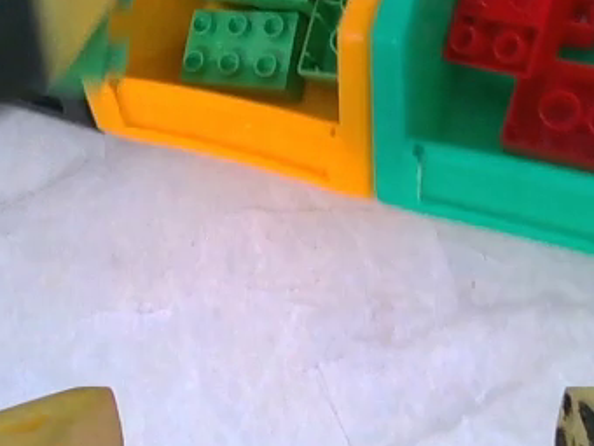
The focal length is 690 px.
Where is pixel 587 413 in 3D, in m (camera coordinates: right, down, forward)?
(0.035, 0.023, 0.083)

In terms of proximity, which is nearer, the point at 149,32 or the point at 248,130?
the point at 248,130

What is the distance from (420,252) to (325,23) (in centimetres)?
9.4

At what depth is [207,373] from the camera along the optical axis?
28.2cm

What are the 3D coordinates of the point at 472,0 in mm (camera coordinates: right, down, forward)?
(57, -72, 215)

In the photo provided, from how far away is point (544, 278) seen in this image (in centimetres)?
23.8

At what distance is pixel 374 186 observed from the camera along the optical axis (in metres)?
0.23

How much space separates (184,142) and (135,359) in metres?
0.10

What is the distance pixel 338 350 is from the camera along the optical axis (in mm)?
263

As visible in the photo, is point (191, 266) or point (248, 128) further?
point (191, 266)

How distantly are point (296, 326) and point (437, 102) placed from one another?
10.2 centimetres

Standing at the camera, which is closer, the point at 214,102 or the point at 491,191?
the point at 491,191

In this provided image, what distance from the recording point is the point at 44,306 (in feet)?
1.04

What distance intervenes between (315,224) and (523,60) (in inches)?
4.09

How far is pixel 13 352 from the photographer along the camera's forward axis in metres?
0.32

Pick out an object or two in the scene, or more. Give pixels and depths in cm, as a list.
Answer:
- orange-yellow container (231, 137): 25.0 cm
- green container (563, 202): 19.9 cm

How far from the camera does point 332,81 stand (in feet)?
0.89

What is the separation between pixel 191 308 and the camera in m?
0.29
